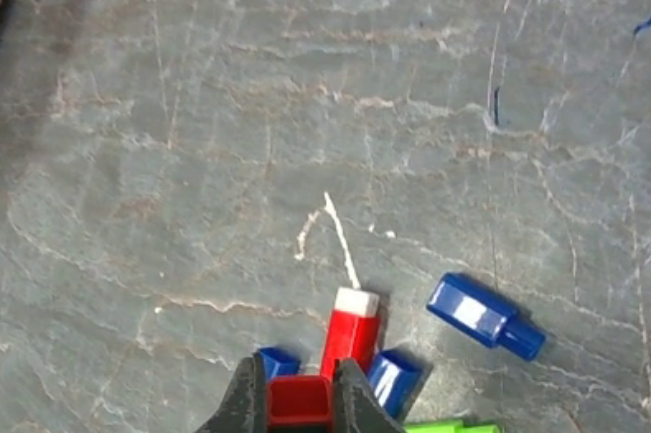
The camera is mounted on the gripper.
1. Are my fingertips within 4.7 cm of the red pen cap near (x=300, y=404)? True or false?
true
